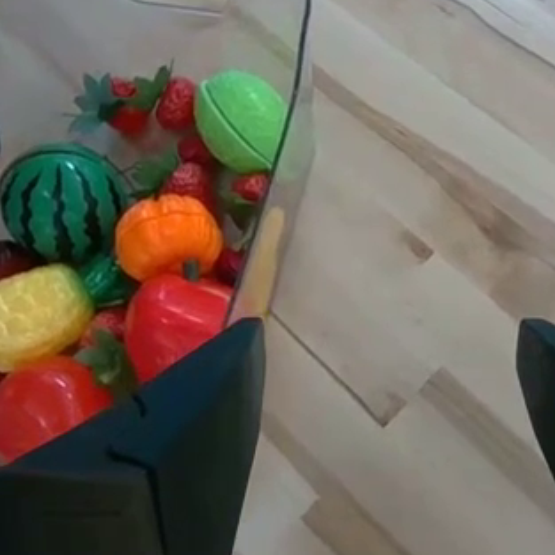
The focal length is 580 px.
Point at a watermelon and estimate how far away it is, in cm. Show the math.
Location: (62, 201)
Edges: (0, 181), (116, 220)
Span in the image = √((116 - 0)² + (220 - 181)²) = 122 px
Real span ≈ 5.9 cm
Depth = focal length · real span / span in the image = 580 · 5.9 / 122 = 28.0 cm
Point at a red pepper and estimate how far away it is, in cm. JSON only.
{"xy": [181, 321], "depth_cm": 25.5}
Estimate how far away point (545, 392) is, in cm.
9.5
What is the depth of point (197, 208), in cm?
28.7
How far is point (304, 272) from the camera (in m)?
0.32
